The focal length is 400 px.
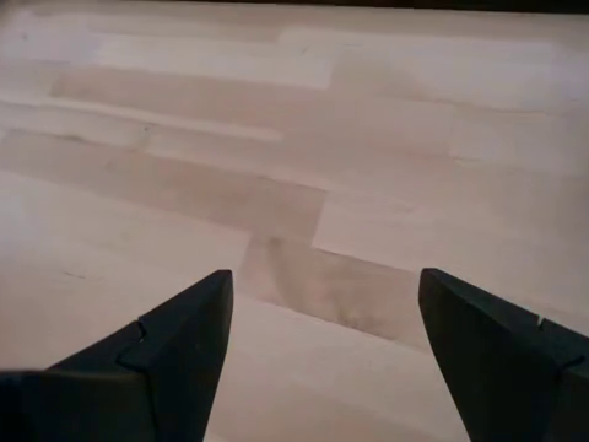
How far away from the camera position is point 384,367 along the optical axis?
253mm

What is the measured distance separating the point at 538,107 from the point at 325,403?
261 mm

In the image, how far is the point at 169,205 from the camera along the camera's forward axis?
341 mm

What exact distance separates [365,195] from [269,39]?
197 millimetres

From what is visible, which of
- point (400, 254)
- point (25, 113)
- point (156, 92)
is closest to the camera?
point (400, 254)

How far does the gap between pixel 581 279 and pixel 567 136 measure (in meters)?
0.10

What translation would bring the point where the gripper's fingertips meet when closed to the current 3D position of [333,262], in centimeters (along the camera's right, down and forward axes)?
(1.7, 1.1, 17.8)

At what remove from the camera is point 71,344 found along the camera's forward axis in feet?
1.02

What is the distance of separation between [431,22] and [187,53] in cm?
23.9

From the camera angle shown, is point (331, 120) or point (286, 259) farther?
point (331, 120)

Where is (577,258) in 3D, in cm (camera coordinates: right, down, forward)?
(17.9, 2.4, 25.0)

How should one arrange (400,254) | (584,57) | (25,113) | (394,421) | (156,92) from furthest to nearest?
1. (25,113)
2. (156,92)
3. (584,57)
4. (400,254)
5. (394,421)

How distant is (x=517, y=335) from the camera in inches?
2.67

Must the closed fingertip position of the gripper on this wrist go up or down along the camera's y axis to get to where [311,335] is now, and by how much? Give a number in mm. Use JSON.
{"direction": "down", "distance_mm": 60}

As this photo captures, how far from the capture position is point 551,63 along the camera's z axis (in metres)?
0.31

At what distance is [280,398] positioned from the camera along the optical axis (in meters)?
0.26

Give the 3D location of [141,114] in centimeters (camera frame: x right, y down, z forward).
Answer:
(-15.0, -10.4, 39.2)

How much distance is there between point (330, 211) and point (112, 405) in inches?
10.26

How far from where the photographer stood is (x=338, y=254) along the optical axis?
28.9 centimetres

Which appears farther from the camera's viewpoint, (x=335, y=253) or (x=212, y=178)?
(x=212, y=178)

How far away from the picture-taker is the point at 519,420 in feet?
0.22

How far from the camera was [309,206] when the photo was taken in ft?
1.01

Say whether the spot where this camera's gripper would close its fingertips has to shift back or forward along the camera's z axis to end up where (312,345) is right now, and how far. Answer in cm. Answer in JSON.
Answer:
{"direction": "forward", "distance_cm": 15.9}

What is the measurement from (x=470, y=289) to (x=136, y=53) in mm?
445

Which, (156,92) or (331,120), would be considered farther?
(156,92)

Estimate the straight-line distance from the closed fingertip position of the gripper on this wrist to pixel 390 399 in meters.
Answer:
0.17

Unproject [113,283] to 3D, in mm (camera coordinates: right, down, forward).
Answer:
(-148, 50, 325)
